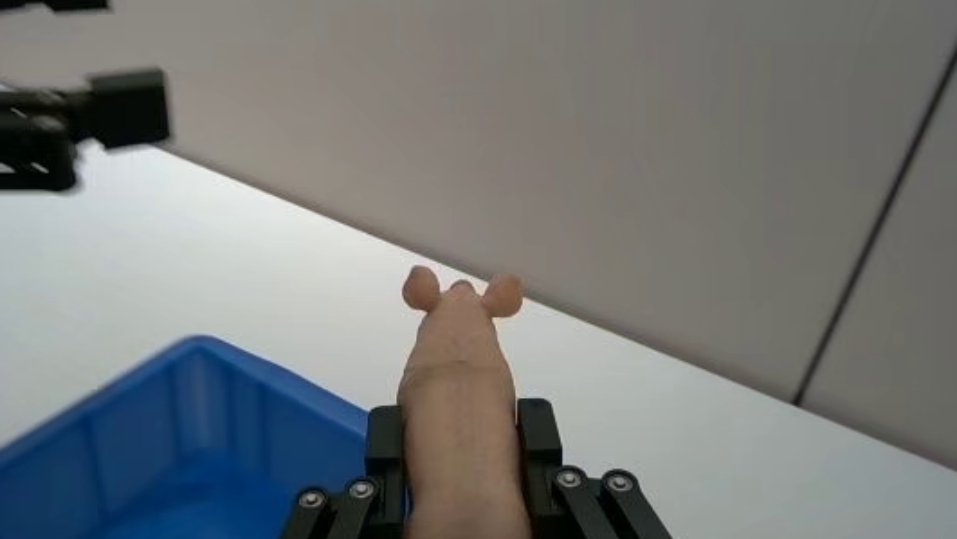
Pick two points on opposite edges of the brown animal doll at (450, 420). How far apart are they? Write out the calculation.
Real size ≈ 2.4 cm
Opposite edges: (406, 421), (514, 420)
Size in pixels = √((514 - 406)² + (421 - 420)²) = 108 px
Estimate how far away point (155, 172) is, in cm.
66.9
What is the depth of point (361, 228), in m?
0.636
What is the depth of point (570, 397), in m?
0.459
